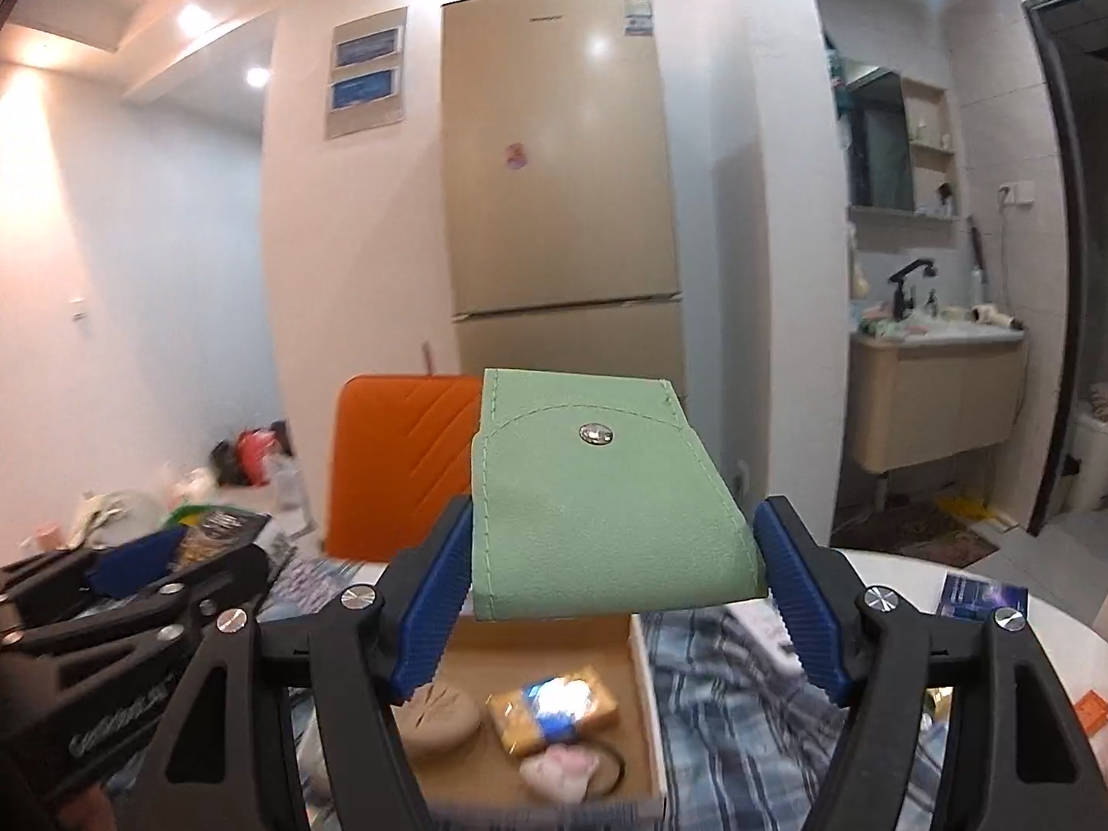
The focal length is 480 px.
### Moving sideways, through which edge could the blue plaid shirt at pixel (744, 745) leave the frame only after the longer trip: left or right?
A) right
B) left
B) left

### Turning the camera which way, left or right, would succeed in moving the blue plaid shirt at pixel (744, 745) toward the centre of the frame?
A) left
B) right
B) right

